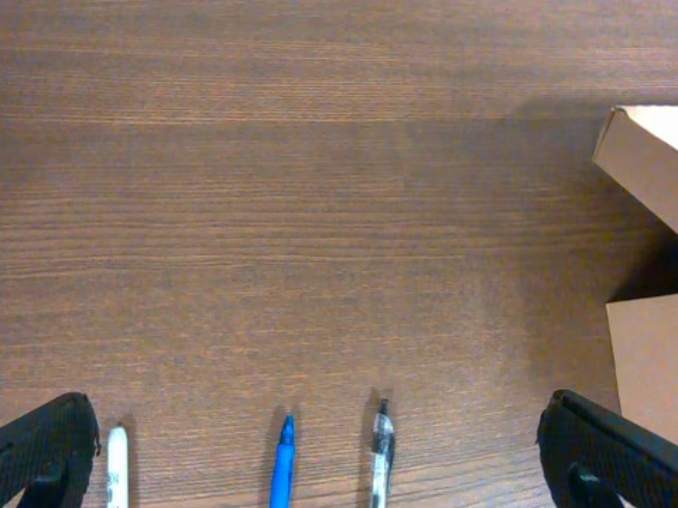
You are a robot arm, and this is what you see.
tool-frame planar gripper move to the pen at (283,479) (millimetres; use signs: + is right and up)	(-26, -172)
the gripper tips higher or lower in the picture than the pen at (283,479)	higher
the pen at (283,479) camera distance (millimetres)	277
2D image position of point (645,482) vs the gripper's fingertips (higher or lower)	lower
